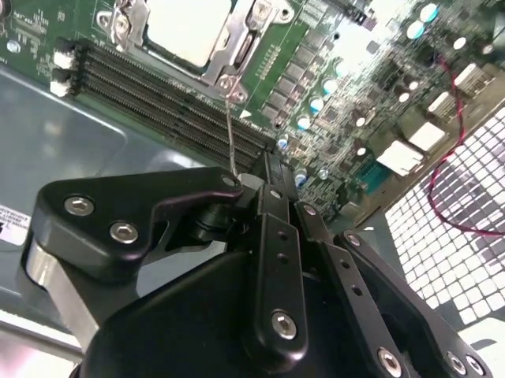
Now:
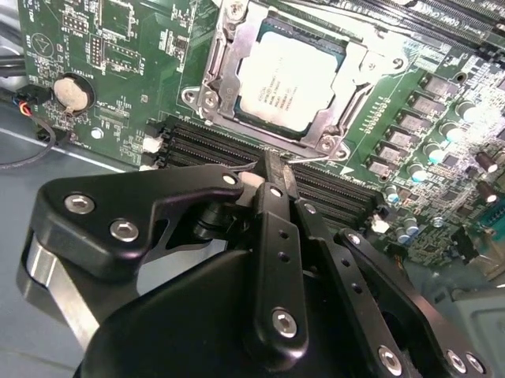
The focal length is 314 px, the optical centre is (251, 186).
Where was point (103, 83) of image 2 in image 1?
out of view
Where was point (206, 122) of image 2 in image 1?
[117, 48]
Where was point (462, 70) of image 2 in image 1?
[337, 29]
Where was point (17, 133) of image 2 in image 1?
out of view
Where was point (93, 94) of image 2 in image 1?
[10, 3]
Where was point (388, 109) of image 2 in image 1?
[279, 57]
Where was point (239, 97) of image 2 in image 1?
[146, 25]
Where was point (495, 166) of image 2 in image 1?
[362, 120]
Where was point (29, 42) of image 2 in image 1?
out of view
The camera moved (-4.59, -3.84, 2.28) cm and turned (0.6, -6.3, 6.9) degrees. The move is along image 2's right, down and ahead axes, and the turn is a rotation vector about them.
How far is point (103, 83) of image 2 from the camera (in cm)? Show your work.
In image 1: out of view, so can't triangulate
Depth: about 18.1 cm
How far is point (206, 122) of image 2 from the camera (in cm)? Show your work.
In image 1: (117, 48)
Lens distortion: small
Corrected for the turn = (117, 48) rotated by (-0.6, 6.3, -6.9) degrees = (142, 72)
Disparity in x = 142 - 206 = -64 px
Pixels from centre = 142 - 251 = -109 px
Depth = (focal length * move right - pixels from centre * move ahead) / disparity = (314 * (-4.59) - (-109) * 2.28) / (-64) = (-1441.26 - (-248.52)) / (-64) = -1192.74 / (-64) = 18.6 cm
